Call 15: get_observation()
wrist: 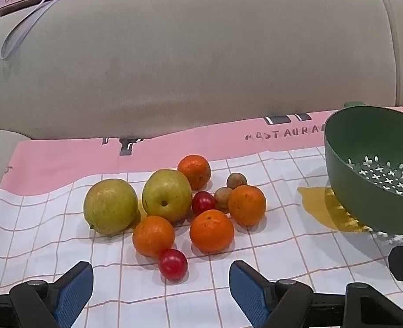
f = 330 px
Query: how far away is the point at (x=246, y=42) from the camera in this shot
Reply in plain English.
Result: As far as I can tell, the point at (x=246, y=42) is 55.3 centimetres from the camera.
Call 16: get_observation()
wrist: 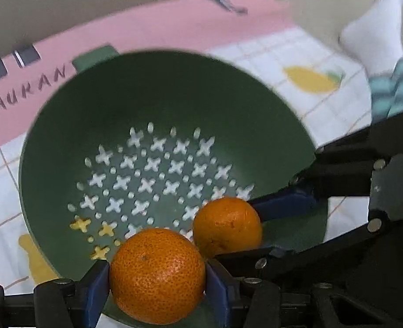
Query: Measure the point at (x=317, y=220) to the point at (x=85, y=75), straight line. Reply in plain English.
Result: The distance separating the point at (x=317, y=220) and the point at (x=85, y=75) is roughly 18.1 centimetres.
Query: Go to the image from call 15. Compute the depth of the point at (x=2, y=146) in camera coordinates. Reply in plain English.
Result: In camera coordinates, the point at (x=2, y=146) has a depth of 52.8 centimetres.
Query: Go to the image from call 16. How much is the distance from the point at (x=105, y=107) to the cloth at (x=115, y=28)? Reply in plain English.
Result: Measured point to point, the point at (x=105, y=107) and the cloth at (x=115, y=28) are 15.9 centimetres apart.
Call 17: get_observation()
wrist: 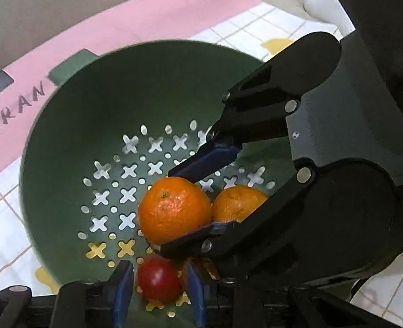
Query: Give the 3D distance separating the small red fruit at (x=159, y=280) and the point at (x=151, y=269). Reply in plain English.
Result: Measured point to point, the small red fruit at (x=159, y=280) and the point at (x=151, y=269) are 0.8 centimetres apart.
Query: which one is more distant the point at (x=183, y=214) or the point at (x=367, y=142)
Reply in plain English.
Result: In terms of distance to the camera, between the point at (x=183, y=214) and the point at (x=367, y=142) the larger belongs to the point at (x=183, y=214).
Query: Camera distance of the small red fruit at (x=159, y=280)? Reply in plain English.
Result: The small red fruit at (x=159, y=280) has a depth from the camera of 18.0 centimetres.
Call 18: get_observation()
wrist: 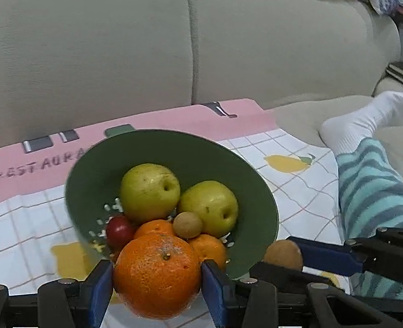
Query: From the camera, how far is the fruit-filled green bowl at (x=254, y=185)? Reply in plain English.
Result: The fruit-filled green bowl at (x=254, y=185) lies at roughly 34.0 centimetres from the camera.
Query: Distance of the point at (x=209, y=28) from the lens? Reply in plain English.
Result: Measured from the camera, the point at (x=209, y=28) is 56.7 centimetres away.
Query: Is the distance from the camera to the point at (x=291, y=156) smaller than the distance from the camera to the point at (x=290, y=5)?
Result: yes
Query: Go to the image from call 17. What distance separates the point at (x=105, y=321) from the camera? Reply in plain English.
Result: Measured from the camera, the point at (x=105, y=321) is 9.2 centimetres away.
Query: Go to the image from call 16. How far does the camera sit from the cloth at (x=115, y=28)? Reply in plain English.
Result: The depth of the cloth at (x=115, y=28) is 34.7 centimetres.
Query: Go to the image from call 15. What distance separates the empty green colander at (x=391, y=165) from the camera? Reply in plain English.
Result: The range from the camera to the empty green colander at (x=391, y=165) is 42.5 centimetres.
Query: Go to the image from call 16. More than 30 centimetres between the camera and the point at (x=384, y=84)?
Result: yes
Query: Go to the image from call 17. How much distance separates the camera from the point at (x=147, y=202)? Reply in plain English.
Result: Along the camera's viewing axis, the point at (x=147, y=202) is 19.6 centimetres out.
